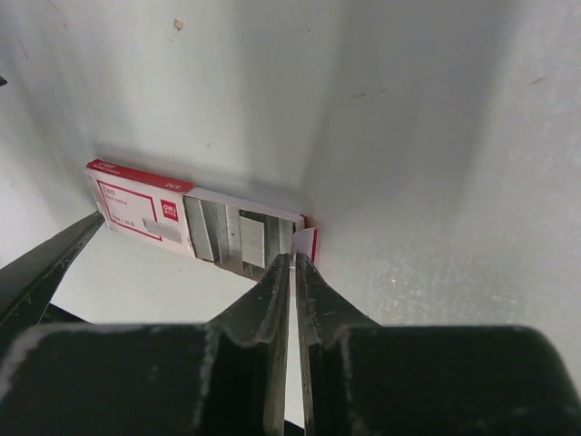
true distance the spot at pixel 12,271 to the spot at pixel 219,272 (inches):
3.8
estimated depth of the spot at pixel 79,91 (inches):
7.0
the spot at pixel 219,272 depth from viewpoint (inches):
7.7
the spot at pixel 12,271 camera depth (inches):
6.4
